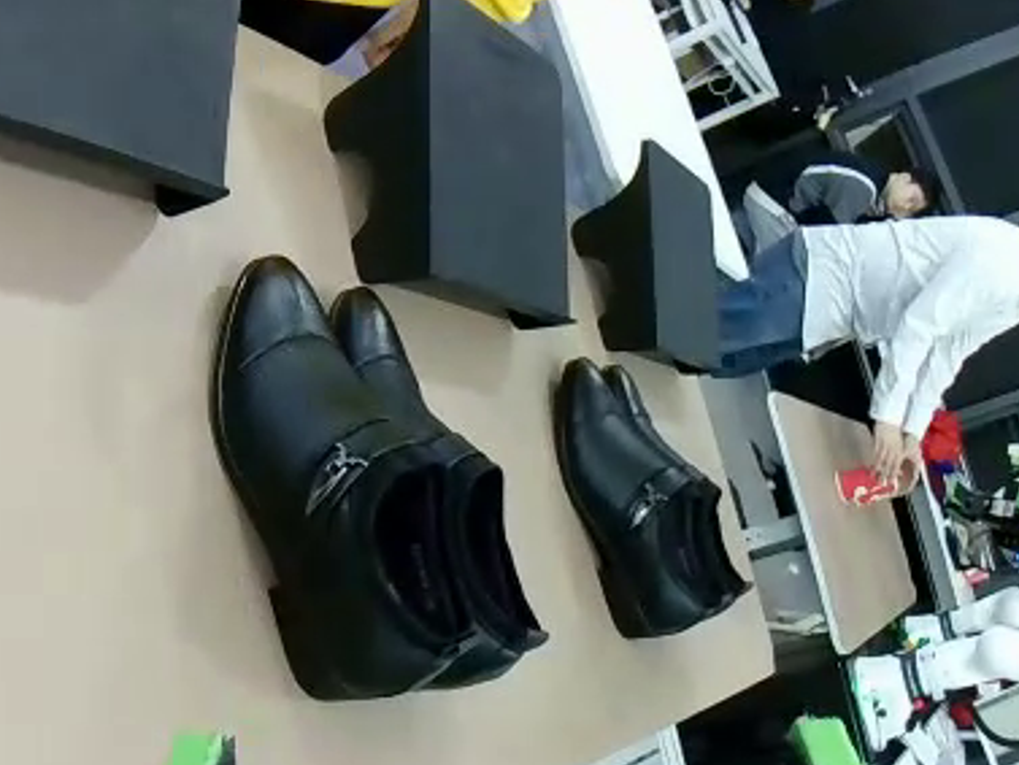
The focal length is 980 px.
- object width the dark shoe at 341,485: 4.3 inches.
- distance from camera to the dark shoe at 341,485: 19.8 inches.
